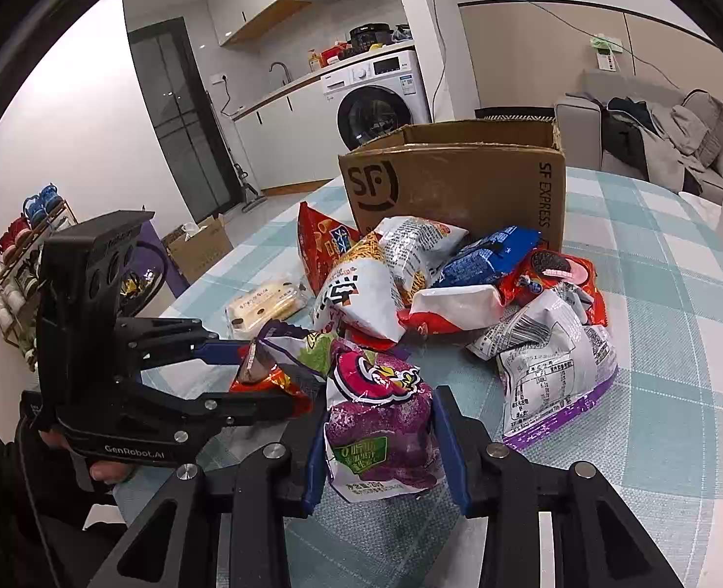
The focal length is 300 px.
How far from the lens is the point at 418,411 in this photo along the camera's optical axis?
10.0 cm

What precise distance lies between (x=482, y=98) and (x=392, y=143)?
73.57 inches

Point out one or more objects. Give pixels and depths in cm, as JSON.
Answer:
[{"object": "red-and-white logo", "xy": [357, 380], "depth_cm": 10.7}]

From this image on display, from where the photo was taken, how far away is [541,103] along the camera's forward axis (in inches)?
53.68

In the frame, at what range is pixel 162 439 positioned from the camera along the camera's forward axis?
4.10 inches

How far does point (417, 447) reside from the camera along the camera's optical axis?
97 mm

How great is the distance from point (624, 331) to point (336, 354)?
0.191 metres

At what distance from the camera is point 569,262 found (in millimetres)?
175

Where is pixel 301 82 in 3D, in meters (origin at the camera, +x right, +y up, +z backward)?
(-0.447, 1.495, -1.702)

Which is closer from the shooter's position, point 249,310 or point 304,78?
point 249,310

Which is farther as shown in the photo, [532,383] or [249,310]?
[249,310]

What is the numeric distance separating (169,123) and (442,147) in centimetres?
274.3

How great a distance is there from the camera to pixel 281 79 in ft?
7.617

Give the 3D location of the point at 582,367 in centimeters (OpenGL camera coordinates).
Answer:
(9.6, -3.0, -10.2)

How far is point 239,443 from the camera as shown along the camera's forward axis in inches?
6.69

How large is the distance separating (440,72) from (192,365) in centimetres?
162.1

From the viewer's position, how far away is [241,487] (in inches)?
2.33

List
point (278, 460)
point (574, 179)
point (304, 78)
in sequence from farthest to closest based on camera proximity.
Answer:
point (304, 78) > point (574, 179) > point (278, 460)
